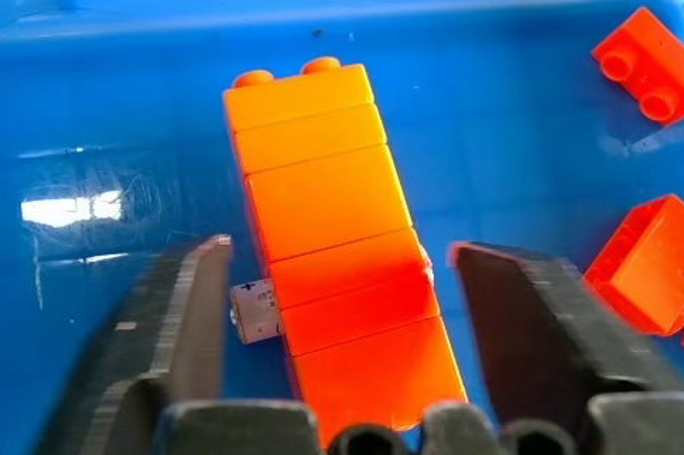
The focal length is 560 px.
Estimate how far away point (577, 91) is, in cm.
16.8
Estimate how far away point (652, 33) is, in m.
0.161
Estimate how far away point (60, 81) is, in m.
0.150
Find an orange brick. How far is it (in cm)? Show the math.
Position in the image: (342, 198)
Opposite edges: (256, 220), (398, 182)
Apparent size = sqrt((398 - 256)**2 + (220 - 182)**2) = 147 px
Actual size ~ 3.1 cm
Depth = focal length * actual size / apparent size = 560 * 3.1 / 147 = 11.8 cm
